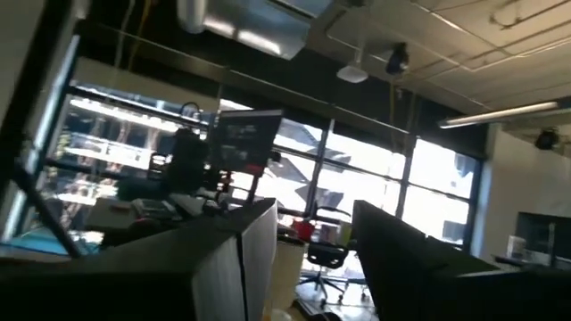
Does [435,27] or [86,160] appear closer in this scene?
[435,27]

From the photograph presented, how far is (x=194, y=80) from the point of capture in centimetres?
346.2

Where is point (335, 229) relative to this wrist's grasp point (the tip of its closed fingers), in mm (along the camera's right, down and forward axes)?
(399, 605, 2509)

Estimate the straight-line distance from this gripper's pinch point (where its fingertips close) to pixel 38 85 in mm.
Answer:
753

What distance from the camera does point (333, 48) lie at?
3520mm

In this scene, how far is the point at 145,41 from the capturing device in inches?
123.96

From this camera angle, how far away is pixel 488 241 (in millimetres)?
4529

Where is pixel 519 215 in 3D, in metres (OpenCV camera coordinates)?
(3.634, 0.865, 4.530)

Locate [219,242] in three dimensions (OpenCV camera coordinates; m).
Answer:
(-0.015, 0.017, 0.062)

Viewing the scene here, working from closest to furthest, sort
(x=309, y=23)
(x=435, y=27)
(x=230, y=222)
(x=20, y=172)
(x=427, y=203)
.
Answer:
1. (x=230, y=222)
2. (x=20, y=172)
3. (x=309, y=23)
4. (x=435, y=27)
5. (x=427, y=203)

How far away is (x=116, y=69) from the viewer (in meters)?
3.222

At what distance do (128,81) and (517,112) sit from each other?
4.772m

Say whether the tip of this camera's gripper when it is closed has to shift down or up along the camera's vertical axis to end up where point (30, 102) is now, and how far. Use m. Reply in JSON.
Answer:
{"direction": "up", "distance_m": 0.141}

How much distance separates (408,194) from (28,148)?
4.540 meters

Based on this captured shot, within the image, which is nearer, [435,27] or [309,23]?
[309,23]

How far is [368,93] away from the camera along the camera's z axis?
4.040 metres

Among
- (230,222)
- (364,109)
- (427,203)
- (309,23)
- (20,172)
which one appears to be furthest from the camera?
(427,203)

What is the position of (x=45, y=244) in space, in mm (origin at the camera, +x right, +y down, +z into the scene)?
(-2427, 831, 2824)

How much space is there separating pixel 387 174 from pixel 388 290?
451.3cm

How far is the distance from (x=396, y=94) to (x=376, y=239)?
4491mm

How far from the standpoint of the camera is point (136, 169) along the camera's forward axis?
3.295 meters

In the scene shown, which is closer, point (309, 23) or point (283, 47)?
point (309, 23)

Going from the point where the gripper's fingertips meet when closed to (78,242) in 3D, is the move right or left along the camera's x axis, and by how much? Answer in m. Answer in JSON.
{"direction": "left", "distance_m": 0.489}

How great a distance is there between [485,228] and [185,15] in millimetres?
5102

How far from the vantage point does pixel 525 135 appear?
15.812 feet

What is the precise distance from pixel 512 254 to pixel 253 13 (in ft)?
16.544

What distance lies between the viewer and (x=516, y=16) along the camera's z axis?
8.268 feet
